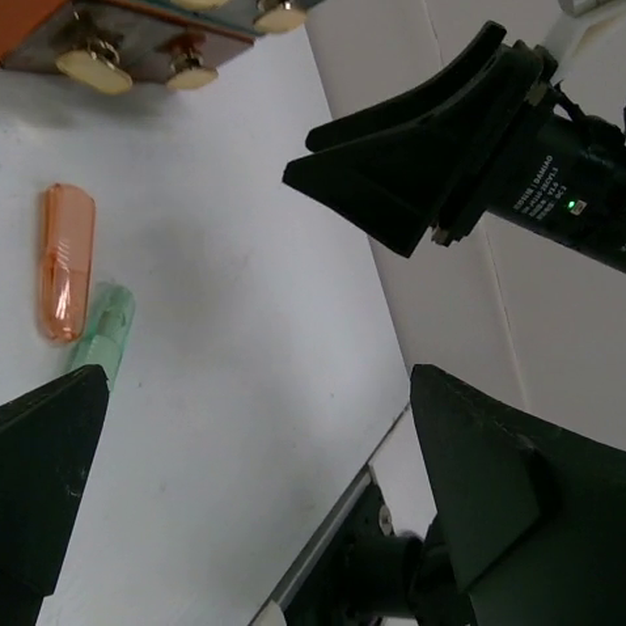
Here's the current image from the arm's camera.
If the gripper shifted slightly right, as seen from its camera, would its distance to the gold knob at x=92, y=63 become larger or smaller?
[A] smaller [B] larger

[B]

Which way should the gripper drift, right or left, to steer clear of the gold knob?
[A] left [B] right

[B]

